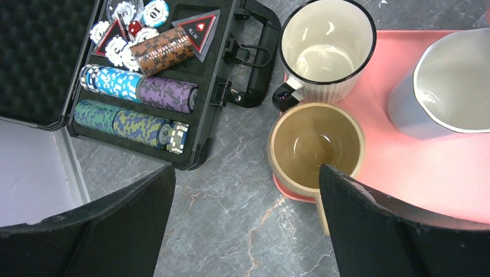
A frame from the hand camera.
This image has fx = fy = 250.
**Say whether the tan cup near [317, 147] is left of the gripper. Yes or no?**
no

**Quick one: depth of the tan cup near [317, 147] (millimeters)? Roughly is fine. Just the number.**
311

